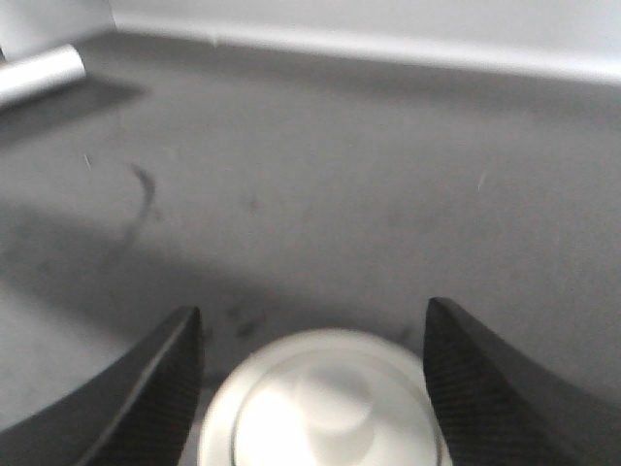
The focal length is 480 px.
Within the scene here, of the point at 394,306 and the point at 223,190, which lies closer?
the point at 394,306

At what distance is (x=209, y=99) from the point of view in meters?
0.613

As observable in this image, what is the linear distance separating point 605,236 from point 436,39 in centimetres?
42.7

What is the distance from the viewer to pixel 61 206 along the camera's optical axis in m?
0.419

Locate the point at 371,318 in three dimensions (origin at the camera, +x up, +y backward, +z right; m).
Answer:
(-0.063, -0.296, 0.038)

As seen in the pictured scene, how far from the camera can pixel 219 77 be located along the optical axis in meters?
0.682

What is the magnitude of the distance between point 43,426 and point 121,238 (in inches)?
12.80

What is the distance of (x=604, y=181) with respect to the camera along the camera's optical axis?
0.414m

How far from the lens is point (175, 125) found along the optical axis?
54.9 centimetres

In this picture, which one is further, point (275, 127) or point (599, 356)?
point (275, 127)

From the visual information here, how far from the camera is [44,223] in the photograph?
39.8 centimetres

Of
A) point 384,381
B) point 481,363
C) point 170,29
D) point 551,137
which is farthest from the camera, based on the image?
point 170,29

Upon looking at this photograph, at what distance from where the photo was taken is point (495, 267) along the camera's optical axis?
330mm

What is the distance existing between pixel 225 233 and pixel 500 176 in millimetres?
245

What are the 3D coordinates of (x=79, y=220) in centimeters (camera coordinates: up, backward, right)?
(-0.3, -40.0, -19.1)

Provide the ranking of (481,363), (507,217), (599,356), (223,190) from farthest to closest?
(223,190) > (507,217) > (599,356) > (481,363)

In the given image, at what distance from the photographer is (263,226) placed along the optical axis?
0.380m

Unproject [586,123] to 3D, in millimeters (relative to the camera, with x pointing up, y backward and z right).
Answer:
(97, -506, 290)

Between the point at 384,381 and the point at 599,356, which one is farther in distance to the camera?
the point at 599,356

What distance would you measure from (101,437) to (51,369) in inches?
9.72

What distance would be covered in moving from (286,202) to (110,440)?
0.343m

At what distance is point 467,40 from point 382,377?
0.621m

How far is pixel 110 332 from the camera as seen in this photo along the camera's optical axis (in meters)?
0.297
